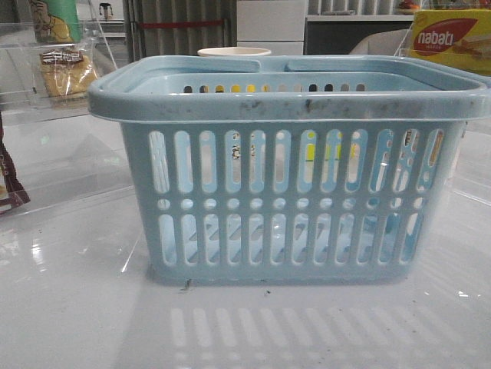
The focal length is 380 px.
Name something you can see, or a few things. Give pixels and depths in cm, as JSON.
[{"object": "green yellow cartoon can", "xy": [53, 21], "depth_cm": 57.1}, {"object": "yellow nabati wafer box", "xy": [459, 37], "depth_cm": 58.6}, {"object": "grey sofa chair", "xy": [388, 42], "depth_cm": 162.5}, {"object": "clear acrylic display shelf", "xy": [463, 48], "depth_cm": 58.4}, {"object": "orange corn snack box", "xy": [434, 152], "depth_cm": 29.3}]
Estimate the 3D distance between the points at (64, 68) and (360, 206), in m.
0.481
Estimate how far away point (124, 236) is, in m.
0.433
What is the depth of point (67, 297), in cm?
34.0
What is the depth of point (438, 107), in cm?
25.6
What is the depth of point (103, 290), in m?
0.350
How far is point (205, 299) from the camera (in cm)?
33.8
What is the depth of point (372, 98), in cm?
25.4
